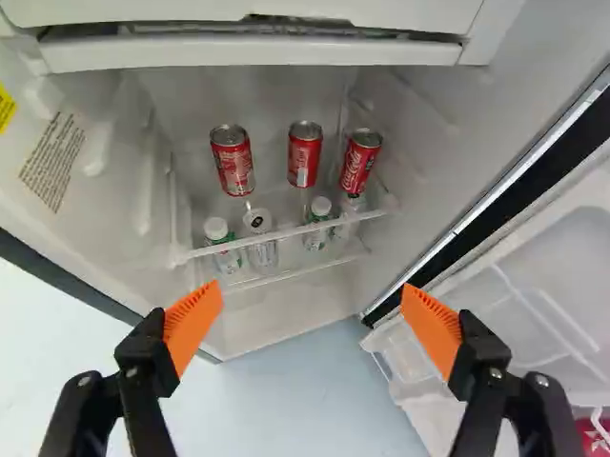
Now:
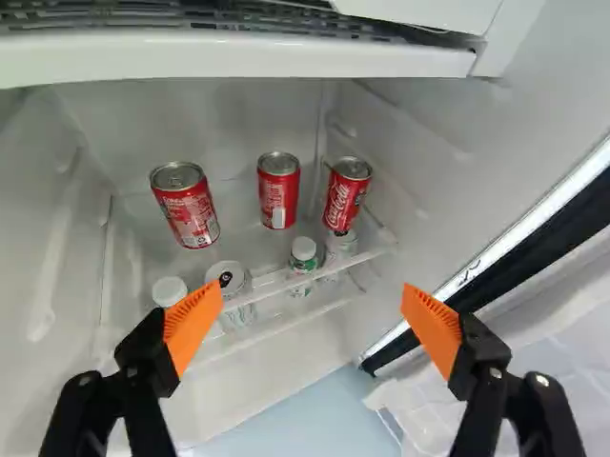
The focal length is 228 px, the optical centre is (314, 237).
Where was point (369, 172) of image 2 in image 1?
[380, 142]
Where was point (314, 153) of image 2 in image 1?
[337, 124]
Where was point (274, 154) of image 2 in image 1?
[303, 123]
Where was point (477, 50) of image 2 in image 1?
[463, 45]
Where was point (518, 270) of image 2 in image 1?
[489, 225]
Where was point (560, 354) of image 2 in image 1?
[502, 280]
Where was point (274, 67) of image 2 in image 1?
[310, 59]
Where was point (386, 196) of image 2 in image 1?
[394, 165]
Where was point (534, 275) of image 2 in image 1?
[499, 228]
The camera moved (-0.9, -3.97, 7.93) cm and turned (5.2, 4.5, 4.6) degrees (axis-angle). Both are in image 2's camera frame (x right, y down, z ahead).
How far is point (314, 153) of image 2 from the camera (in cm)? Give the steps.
Match in image 1: (337, 124)
Lens distortion: small
With the camera's turn undone = (337, 124) rotated by (-5.2, -4.5, -4.6) degrees = (311, 148)
Disparity in y = 148 - 153 = -5 px, too small to triangulate
Estimated depth: about 48.3 cm
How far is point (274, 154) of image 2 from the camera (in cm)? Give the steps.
Match in image 1: (303, 123)
Lens distortion: small
With the camera's turn undone = (303, 123) rotated by (-5.2, -4.5, -4.6) degrees = (278, 149)
Disparity in y = 149 - 154 = -5 px, too small to triangulate
Estimated depth: about 30.2 cm
